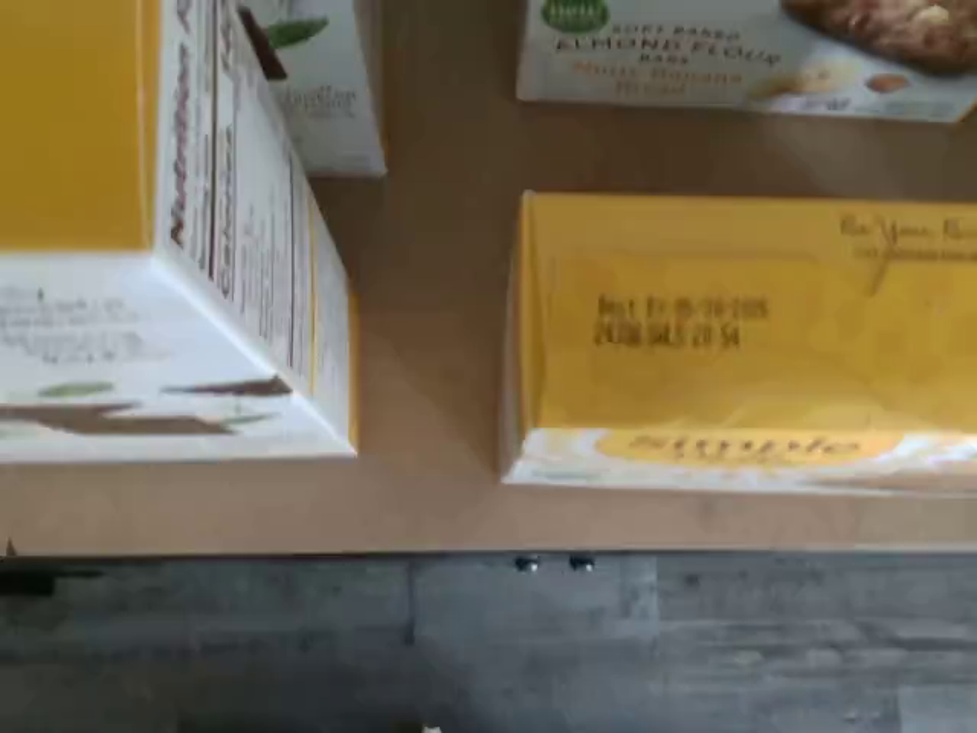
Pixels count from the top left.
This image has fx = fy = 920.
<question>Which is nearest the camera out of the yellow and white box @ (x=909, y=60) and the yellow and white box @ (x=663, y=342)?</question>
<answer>Looks like the yellow and white box @ (x=663, y=342).</answer>
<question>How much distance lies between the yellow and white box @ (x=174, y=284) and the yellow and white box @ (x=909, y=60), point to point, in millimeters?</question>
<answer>I get 255 mm.</answer>
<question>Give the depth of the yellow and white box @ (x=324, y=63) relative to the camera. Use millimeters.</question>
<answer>Roughly 238 mm.</answer>
